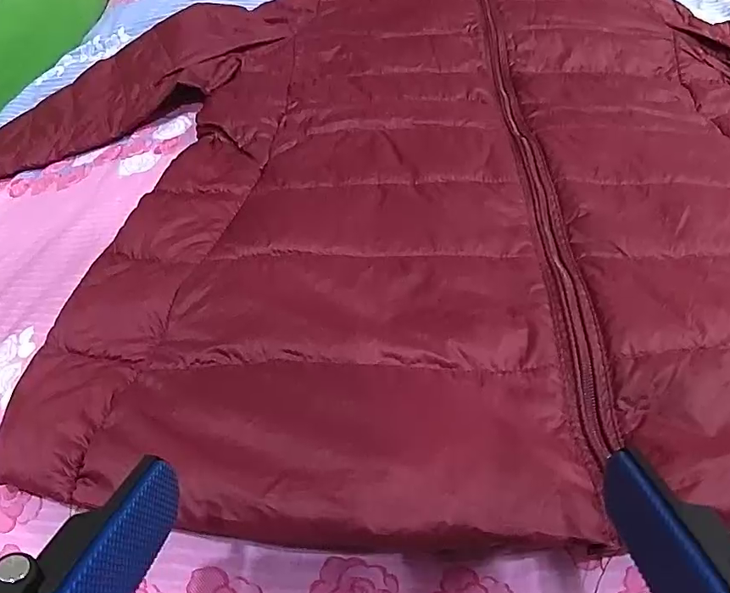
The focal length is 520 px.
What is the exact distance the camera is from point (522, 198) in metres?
0.27

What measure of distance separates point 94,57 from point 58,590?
641 mm

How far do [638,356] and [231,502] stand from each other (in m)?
0.16

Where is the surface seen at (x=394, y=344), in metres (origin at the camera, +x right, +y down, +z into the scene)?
(0.012, 0.019, 0.203)

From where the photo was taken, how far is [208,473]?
0.17 m

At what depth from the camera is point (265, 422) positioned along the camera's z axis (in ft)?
0.59

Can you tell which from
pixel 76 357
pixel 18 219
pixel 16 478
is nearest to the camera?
pixel 16 478

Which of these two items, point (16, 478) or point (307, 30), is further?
point (307, 30)

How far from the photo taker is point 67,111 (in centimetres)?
46.1

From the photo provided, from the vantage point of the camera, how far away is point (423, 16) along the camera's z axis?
1.506ft

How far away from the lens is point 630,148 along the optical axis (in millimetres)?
301

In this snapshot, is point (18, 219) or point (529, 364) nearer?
point (529, 364)

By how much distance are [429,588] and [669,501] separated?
0.331 ft

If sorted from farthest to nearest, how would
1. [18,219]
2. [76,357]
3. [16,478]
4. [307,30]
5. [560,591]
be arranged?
[307,30]
[18,219]
[76,357]
[16,478]
[560,591]

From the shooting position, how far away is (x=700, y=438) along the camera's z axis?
0.15 m

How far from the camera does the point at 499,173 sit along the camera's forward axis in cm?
28.9

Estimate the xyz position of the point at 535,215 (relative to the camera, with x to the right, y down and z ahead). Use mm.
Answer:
(89, -43, 259)

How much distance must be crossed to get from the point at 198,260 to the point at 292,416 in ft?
0.39

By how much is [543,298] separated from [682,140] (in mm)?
206

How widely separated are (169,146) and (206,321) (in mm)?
228

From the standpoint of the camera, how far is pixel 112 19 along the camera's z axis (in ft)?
1.79

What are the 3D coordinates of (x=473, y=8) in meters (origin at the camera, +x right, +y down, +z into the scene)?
(0.107, -0.293, 0.460)

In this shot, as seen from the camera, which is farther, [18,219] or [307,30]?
[307,30]
